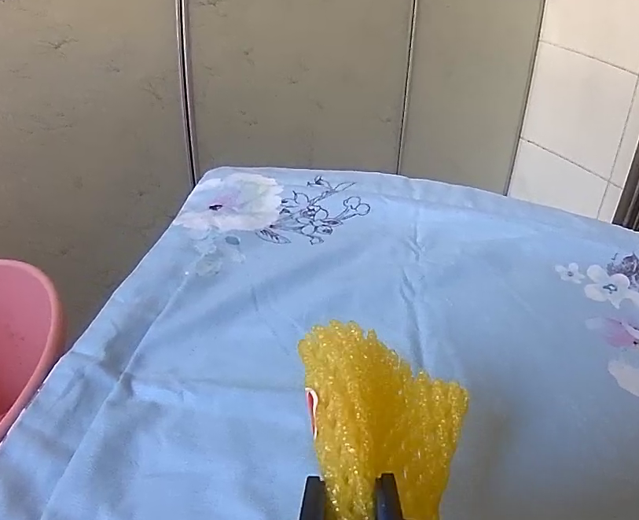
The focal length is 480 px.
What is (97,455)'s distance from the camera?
0.592 feet

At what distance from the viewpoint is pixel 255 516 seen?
0.542ft

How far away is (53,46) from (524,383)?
616mm

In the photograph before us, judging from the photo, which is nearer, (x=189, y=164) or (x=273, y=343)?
(x=273, y=343)

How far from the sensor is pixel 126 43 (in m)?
0.554

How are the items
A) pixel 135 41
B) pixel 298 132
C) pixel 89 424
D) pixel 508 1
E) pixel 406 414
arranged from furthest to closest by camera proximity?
pixel 508 1, pixel 298 132, pixel 135 41, pixel 89 424, pixel 406 414

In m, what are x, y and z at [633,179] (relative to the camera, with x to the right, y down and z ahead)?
(0.369, -0.117, 0.493)

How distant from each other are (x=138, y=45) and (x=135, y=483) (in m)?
0.568

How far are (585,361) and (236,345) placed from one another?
0.193 m

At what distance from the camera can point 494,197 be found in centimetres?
37.8

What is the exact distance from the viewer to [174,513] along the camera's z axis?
0.164 m

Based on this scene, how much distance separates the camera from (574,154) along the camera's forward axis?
0.964 meters

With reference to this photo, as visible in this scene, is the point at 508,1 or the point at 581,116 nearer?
the point at 508,1

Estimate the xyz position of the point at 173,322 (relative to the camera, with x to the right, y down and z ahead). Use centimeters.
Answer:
(-8.0, 3.2, 25.5)

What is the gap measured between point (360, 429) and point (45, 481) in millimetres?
145

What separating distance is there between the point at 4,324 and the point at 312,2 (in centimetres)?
59.5

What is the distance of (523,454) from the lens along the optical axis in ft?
0.623

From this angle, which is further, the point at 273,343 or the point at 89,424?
the point at 273,343

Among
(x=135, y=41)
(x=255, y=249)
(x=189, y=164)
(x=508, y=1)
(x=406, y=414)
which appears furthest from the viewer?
(x=508, y=1)

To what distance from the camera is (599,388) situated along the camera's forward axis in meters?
0.224

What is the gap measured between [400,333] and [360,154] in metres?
0.646

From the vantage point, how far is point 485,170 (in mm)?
1069

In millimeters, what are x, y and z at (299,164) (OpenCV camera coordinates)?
(-35, -161, 798)
